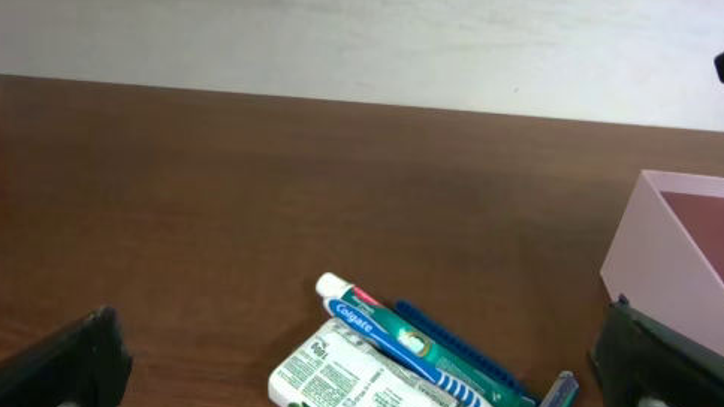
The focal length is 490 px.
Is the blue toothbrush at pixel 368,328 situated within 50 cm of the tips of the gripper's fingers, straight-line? Yep.
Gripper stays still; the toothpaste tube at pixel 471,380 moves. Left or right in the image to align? Left.
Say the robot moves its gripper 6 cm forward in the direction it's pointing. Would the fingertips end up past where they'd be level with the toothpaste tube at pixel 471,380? Nope.
